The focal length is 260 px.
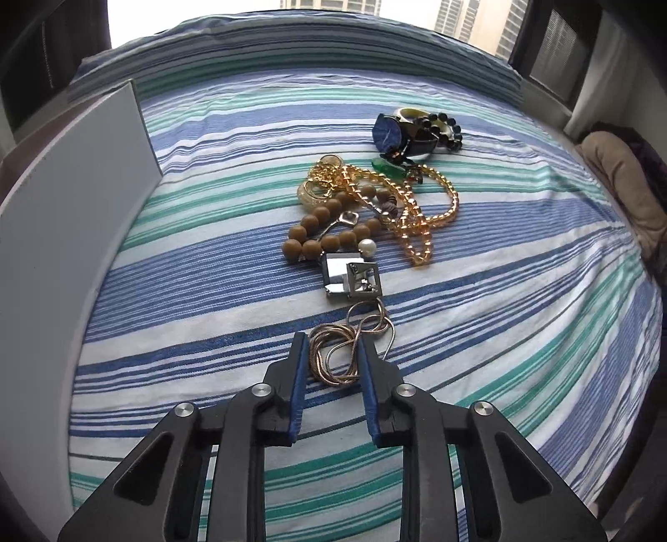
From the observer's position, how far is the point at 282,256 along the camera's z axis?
0.509 ft

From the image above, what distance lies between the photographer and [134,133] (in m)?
0.13

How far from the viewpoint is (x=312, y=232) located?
0.16 m

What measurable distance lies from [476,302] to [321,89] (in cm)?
35.7

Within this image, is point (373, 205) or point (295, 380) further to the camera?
point (373, 205)

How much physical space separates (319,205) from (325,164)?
4.8cm

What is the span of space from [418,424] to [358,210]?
0.15 metres

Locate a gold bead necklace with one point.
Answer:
(421, 217)

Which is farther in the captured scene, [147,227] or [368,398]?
[147,227]

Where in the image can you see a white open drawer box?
(71, 217)

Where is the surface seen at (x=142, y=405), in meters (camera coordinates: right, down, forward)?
(-0.102, 0.069, 0.098)

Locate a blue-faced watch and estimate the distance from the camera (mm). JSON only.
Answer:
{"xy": [390, 132], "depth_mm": 207}

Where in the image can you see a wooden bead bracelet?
(329, 225)

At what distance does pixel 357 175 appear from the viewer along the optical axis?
0.20 m

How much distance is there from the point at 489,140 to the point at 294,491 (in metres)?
0.45

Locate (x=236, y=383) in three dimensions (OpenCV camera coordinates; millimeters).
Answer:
(-47, 53, 114)

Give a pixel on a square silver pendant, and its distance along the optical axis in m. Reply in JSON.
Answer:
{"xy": [352, 280], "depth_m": 0.139}

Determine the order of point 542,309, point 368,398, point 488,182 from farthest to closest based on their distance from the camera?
point 488,182, point 542,309, point 368,398

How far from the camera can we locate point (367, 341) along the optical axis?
112 mm

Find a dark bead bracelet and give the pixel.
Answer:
(442,129)

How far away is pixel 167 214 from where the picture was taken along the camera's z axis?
164 mm

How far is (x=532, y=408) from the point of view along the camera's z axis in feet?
0.38

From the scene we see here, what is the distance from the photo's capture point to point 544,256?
0.608ft
